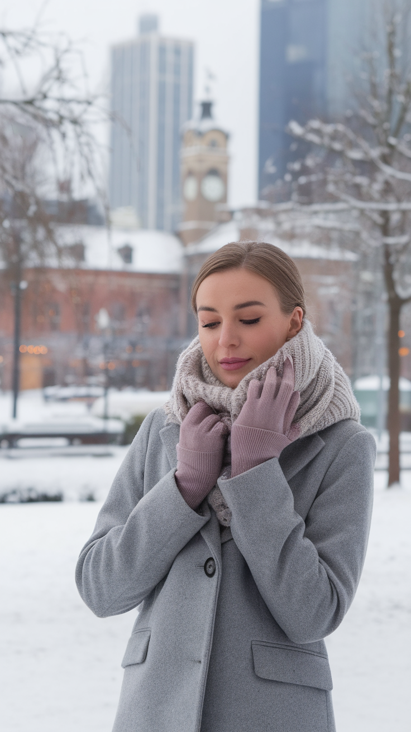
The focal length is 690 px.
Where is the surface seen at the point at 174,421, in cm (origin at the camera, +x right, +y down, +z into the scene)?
(-7, 13, 156)

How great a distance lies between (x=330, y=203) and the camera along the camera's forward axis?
9.79 m

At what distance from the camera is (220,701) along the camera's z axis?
4.42ft

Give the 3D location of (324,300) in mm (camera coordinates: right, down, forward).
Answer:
(4279, -2366, 24797)

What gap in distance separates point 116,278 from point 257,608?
1587 inches

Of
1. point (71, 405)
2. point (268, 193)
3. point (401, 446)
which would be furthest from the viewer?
point (71, 405)

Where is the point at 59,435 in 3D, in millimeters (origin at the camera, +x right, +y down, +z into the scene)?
(-3336, 1588, 15711)

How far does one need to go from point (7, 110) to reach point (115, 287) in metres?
36.1

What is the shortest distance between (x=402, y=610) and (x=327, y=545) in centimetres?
444

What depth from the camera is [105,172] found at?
499cm

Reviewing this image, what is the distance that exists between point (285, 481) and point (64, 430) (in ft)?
49.7

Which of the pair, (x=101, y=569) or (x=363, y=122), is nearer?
(x=101, y=569)

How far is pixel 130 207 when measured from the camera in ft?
165

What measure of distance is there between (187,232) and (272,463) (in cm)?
4872

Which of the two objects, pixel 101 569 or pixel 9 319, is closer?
pixel 101 569

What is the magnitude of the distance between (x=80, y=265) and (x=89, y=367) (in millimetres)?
32942

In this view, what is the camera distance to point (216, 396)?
1.43 m

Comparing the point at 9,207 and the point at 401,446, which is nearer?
the point at 9,207

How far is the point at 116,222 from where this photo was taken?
46.8m

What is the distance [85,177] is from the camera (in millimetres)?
4848

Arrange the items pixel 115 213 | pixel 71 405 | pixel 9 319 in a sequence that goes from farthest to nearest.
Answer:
pixel 115 213 > pixel 9 319 > pixel 71 405

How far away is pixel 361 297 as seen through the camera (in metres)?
24.9

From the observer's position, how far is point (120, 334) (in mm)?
41375
